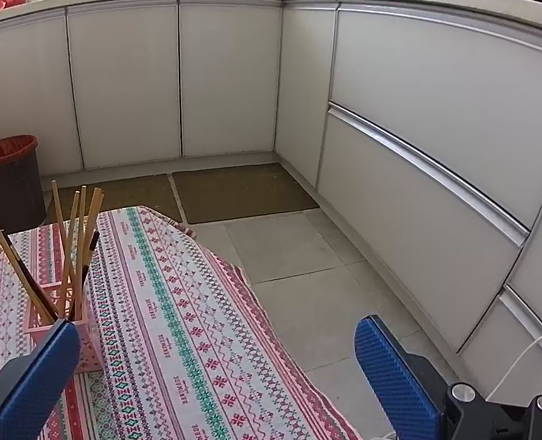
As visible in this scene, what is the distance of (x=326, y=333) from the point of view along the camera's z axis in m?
0.789

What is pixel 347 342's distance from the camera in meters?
0.768

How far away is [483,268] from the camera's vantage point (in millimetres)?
575

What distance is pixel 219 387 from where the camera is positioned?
0.376 m

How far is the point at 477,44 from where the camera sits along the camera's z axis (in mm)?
491

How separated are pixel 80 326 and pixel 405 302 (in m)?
0.799

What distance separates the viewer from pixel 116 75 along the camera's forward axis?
3.488 ft

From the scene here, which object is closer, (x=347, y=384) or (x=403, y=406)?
(x=403, y=406)

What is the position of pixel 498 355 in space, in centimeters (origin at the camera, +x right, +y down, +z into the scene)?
(46.1, 25.6, 53.1)

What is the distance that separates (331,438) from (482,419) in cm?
33.5

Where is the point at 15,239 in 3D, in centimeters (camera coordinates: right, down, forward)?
(-49.5, 3.7, 53.6)

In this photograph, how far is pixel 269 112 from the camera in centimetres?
138.0

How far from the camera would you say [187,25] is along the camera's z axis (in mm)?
1067

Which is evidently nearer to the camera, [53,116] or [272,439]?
[272,439]

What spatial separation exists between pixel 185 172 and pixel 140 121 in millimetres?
301

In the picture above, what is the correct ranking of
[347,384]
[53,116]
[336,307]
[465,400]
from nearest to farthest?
[465,400], [347,384], [336,307], [53,116]

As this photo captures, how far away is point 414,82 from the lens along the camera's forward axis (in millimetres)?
681

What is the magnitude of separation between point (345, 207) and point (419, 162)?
35.4 centimetres

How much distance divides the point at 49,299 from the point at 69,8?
105.6cm

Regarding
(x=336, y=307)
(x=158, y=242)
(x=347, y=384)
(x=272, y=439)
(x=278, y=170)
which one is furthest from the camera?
(x=278, y=170)

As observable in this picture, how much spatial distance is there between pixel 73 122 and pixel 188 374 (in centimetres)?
109.4

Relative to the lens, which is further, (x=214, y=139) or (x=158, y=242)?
(x=214, y=139)

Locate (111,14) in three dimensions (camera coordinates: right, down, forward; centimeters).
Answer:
(-52.1, -72.1, 93.7)
